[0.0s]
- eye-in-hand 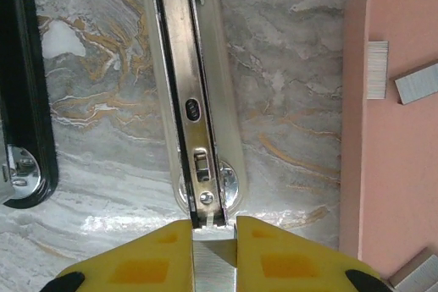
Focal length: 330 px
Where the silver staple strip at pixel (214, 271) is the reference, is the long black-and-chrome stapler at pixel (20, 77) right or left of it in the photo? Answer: left
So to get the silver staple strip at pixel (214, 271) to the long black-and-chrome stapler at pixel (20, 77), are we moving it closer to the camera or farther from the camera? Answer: farther
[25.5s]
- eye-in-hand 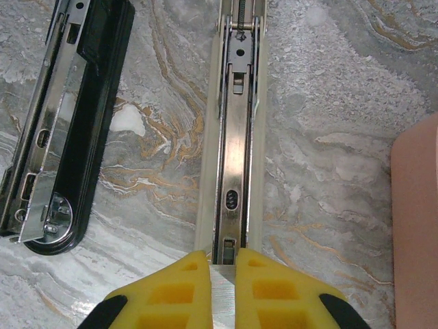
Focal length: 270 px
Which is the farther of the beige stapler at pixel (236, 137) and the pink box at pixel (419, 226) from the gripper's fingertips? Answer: pink box
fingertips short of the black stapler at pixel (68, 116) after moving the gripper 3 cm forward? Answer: Yes.
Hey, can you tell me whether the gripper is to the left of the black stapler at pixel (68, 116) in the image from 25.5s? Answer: No.
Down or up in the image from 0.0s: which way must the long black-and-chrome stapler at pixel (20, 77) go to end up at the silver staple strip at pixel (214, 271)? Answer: down
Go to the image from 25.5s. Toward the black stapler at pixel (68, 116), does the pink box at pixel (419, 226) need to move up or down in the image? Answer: up
